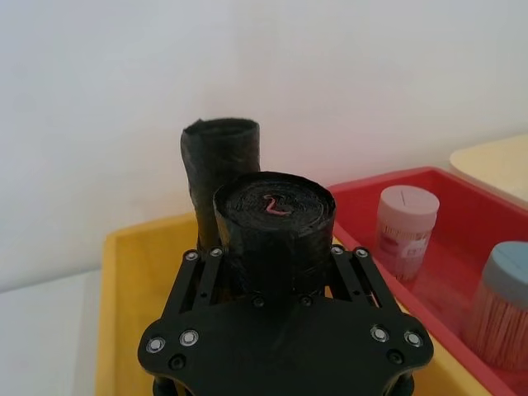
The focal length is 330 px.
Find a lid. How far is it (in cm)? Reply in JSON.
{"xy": [505, 275], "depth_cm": 22.0}
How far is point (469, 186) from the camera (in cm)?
35.9
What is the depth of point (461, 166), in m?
0.431
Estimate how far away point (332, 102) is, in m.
0.356
